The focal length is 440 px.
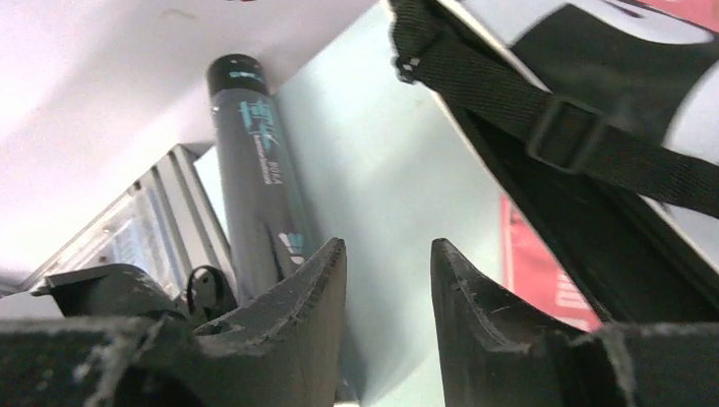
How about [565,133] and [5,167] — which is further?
[5,167]

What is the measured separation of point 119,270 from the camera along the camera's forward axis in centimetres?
30.9

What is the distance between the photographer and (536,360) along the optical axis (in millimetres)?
42

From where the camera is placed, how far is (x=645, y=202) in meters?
0.154

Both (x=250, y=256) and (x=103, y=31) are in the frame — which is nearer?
(x=250, y=256)

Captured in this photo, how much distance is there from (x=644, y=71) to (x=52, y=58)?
20.43 inches

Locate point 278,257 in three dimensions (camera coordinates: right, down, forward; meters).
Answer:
(-0.061, 0.041, 0.340)

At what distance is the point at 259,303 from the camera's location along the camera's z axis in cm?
9.4

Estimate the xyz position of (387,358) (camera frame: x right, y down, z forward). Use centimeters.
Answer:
(2.1, 11.4, 32.3)

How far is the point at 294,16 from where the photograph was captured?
0.536m

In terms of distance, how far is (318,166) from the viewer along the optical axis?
0.445 m

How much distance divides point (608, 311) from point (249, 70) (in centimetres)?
43.6

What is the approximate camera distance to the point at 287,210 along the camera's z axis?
14.79 inches

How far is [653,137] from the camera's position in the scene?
0.471ft

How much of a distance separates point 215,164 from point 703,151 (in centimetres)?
47.8

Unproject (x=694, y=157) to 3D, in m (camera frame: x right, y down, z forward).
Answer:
(0.114, -0.016, 0.140)

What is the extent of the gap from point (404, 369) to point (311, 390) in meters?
0.242

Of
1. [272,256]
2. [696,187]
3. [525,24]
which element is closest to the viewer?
[696,187]

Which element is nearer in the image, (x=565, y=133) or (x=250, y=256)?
(x=565, y=133)

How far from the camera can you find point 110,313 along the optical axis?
0.896ft

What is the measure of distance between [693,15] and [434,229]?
24.9 centimetres

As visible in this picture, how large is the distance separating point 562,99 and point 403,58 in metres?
0.066

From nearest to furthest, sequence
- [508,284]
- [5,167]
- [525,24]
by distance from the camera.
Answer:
[525,24], [508,284], [5,167]
